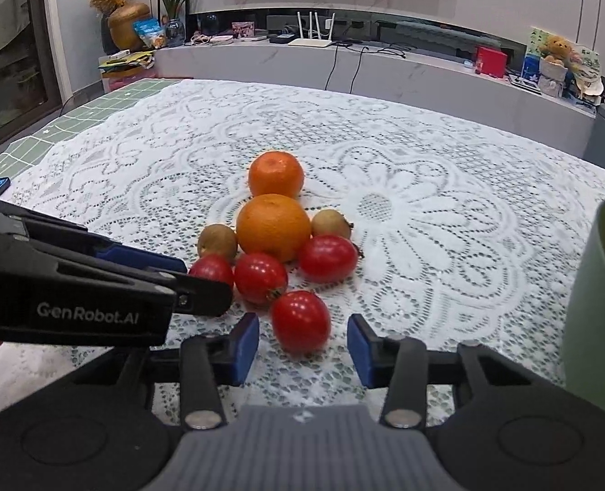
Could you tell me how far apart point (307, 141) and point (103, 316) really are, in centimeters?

31.8

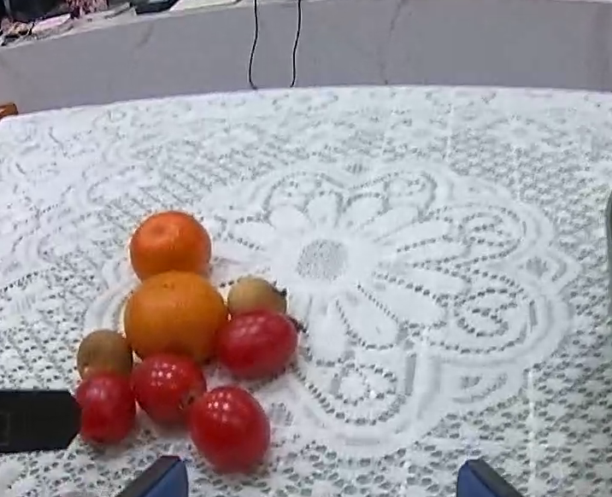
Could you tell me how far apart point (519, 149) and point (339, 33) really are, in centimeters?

123.5

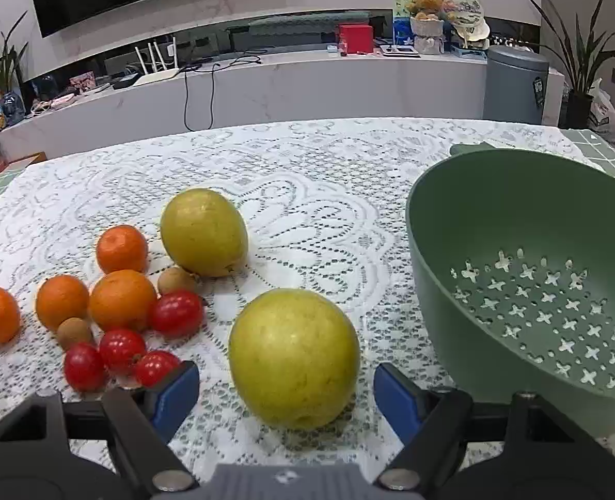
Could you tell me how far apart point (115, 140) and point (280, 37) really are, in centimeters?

90.1

